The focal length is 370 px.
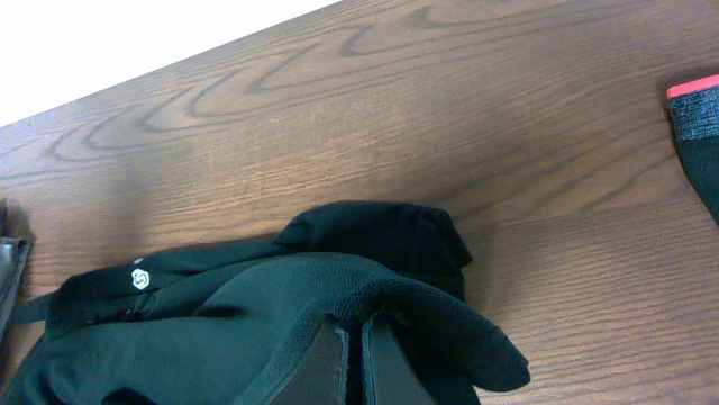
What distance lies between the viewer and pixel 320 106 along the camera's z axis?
1.447 ft

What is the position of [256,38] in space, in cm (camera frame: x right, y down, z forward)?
(-14.4, -23.3, 52.4)

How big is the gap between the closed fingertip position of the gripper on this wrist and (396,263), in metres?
0.237

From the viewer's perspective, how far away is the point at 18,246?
520mm

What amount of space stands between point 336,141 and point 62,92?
53.7 cm

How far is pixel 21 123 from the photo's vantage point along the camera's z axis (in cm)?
66.1

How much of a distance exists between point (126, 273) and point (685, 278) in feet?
1.746

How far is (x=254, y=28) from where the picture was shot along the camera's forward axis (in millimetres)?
527

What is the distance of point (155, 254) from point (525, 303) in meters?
0.395

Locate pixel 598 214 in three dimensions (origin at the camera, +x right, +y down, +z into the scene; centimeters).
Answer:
(20.2, 1.1, 30.1)

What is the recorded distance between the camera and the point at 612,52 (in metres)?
0.344

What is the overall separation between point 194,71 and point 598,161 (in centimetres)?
53.4

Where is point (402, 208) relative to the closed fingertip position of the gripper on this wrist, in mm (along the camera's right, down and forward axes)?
(43, -27, 243)

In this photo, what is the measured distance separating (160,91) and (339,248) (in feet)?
1.354

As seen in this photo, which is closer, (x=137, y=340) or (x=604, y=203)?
(x=604, y=203)

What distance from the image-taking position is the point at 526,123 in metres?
0.349

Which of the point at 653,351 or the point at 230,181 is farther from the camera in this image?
the point at 230,181

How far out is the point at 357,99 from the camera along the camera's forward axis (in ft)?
1.397

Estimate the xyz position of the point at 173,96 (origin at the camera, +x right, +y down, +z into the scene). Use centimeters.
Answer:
(-27.3, -15.6, 54.2)

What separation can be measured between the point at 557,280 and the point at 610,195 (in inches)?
3.38

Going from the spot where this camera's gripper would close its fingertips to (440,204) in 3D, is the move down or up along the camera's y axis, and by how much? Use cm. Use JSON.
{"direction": "up", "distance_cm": 3.1}

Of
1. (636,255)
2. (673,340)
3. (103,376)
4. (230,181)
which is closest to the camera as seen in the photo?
(673,340)

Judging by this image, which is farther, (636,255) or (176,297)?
(176,297)

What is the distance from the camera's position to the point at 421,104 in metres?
0.395

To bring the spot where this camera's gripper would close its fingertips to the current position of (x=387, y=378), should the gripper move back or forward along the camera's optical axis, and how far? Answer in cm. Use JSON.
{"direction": "back", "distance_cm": 3.5}

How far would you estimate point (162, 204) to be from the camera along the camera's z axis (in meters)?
0.473

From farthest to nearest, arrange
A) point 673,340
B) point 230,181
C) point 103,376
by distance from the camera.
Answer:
1. point 230,181
2. point 103,376
3. point 673,340
